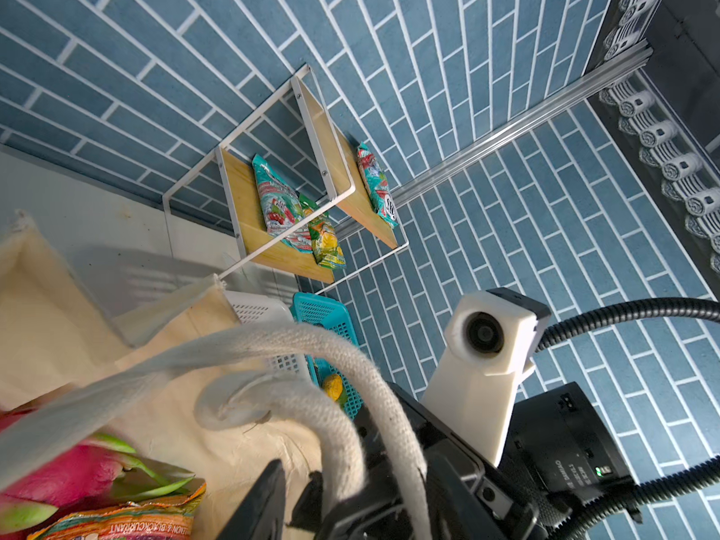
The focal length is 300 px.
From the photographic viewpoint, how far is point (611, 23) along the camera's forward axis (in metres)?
0.634

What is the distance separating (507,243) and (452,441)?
69.1cm

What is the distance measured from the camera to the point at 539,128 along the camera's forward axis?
2.521 feet

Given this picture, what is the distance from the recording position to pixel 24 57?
35.8 centimetres

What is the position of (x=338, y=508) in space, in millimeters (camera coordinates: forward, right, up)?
(100, -7, -78)

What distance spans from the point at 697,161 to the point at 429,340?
2.091ft

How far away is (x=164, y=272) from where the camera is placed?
52.4 cm

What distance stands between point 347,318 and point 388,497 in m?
0.763

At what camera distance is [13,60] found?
14.02 inches

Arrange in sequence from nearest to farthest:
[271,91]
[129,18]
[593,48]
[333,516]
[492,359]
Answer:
[333,516] → [492,359] → [129,18] → [271,91] → [593,48]

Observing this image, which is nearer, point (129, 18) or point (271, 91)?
point (129, 18)

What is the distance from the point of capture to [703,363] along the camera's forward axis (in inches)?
22.47

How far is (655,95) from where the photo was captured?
682mm

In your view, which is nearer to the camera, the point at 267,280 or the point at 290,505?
the point at 290,505

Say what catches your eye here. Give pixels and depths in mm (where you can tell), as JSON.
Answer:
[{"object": "thick white rope handle", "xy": [308, 346]}, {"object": "pink dragon fruit", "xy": [52, 472]}, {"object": "colourful snack packet", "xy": [130, 521], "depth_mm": 229}]

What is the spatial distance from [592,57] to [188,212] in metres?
0.909

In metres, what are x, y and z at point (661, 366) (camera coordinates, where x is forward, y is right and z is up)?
(0.593, 0.595, -0.177)

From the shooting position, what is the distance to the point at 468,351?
5.82 inches
